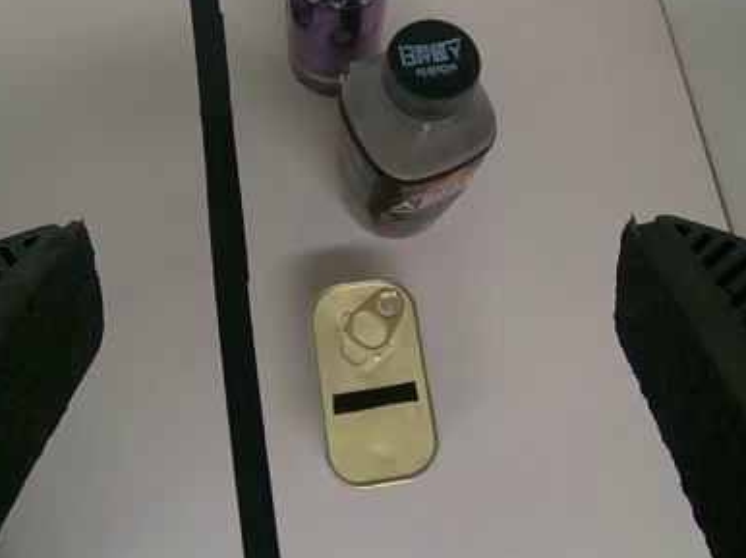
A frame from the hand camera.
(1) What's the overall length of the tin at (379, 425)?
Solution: 3.9 inches.
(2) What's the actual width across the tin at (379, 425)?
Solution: 2.1 inches.
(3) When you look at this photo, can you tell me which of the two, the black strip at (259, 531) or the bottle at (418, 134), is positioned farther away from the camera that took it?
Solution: The black strip.
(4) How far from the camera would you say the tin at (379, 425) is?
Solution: 14.8 inches.
